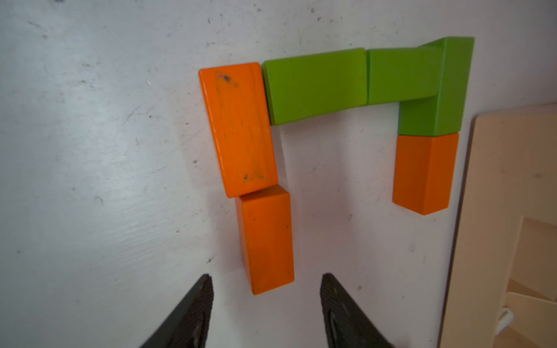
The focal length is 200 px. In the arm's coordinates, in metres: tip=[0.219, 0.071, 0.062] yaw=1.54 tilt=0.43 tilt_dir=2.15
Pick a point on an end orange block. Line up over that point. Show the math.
End orange block: pixel (265, 238)
Spot straight below the gripper: (256, 255)
Gap right in the picture ≈ 0.006 m
Gap up in the picture ≈ 0.009 m
Picture right, in the arm's axes = (cos(yaw), sin(yaw)) = (cos(1.54), sin(1.54)) = (0.031, 1.000)
Picture up, in the arm's axes = (-sin(yaw), cos(yaw)) = (-1.000, 0.031)
Move = gap right × picture right + gap up × picture up = 0.006 × (0.031, 1.000) + 0.009 × (-1.000, 0.031) = (-0.009, 0.006) m
Target = tip + move = (0.219, 0.071) + (-0.009, 0.006) = (0.210, 0.077) m
Distance to move = √((-0.009)² + 0.006²) = 0.011 m
Lined up before moving (within 0.02 m)? 0.011 < 0.02, so yes
